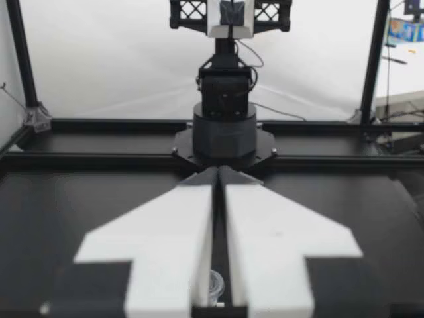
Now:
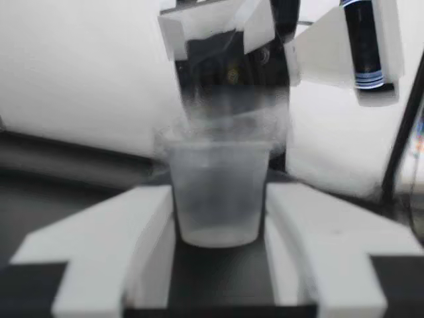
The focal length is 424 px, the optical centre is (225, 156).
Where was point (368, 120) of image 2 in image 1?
[349, 71]
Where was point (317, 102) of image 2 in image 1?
[304, 64]
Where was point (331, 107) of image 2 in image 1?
[317, 66]
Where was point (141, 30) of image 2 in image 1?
[151, 35]
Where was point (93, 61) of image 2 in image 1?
[119, 67]
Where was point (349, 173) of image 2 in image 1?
[342, 116]
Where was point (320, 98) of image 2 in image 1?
[306, 61]
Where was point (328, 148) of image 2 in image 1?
[320, 99]
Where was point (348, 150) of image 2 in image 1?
[337, 98]
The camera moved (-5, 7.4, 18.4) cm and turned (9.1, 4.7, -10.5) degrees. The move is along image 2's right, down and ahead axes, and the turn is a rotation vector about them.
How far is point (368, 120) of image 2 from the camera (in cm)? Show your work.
Match in image 1: (349, 71)
Lens distortion: small
With the camera's turn undone = (349, 71) rotated by (-9.1, -4.7, 10.5) degrees = (317, 160)
Disparity in x = 317 − 368 = -51 px
Pixels from centre = 317 − 225 = 92 px
Depth = (focal length × move right − pixels from centre × move ahead) ÷ disparity = (424 × (-5) − 92 × 18.4) ÷ (-51) = (-2120 − 1692.8) ÷ (-51) = -3812.8 ÷ (-51) = 74.8 cm
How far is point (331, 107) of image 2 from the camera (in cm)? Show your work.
Match in image 1: (317, 66)
Lens distortion: small
With the camera's turn undone = (317, 66) rotated by (-9.1, -4.7, 10.5) degrees = (288, 150)
Disparity in x = 288 − 331 = -43 px
Pixels from centre = 288 − 225 = 63 px
Depth = (focal length × move right − pixels from centre × move ahead) ÷ disparity = (424 × (-5) − 63 × 18.4) ÷ (-43) = (-2120 − 1159.2) ÷ (-43) = -3279.2 ÷ (-43) = 76.3 cm
